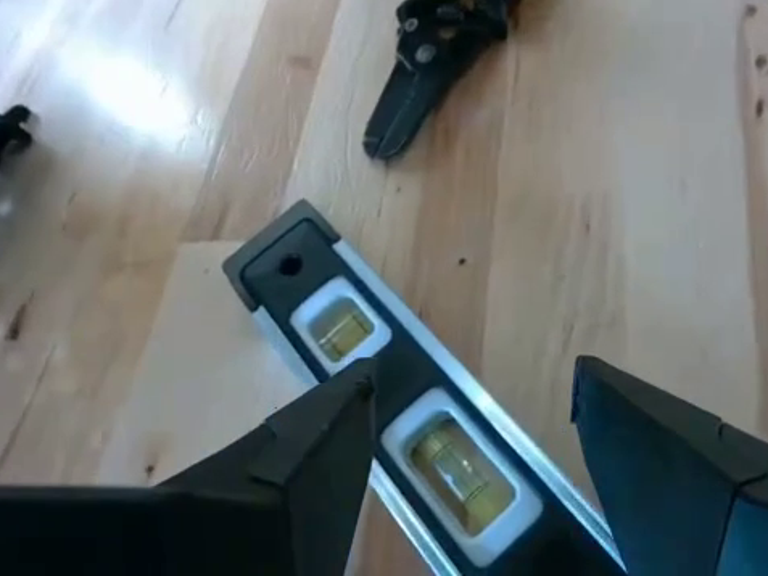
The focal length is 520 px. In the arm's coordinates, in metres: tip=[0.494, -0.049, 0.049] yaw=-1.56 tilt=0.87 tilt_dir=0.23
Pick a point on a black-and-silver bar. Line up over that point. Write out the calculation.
Black-and-silver bar: pixel (493, 517)
Spot straight below the gripper: (512, 430)
Error right in the image ≈ -0.006 m
Error up in the image ≈ -0.022 m
Image right, in the arm's axes = (cos(yaw), sin(yaw)) = (cos(-1.56), sin(-1.56)) = (0.011, -1.000)
Image up, in the arm's axes = (-sin(yaw), cos(yaw)) = (1.000, 0.011)
Move = error right · image right + error up · image up = -0.006 · (0.011, -1.000) + (-0.022) · (1.000, 0.011) = (-0.022, 0.006) m
Goal = tip + move = (0.494, -0.049) + (-0.022, 0.006) = (0.472, -0.043) m
Distance to move = √((-0.022)² + 0.006²) = 0.023 m
Lined up before moving (within 0.02 m)? 0.023 ≥ 0.02, so no
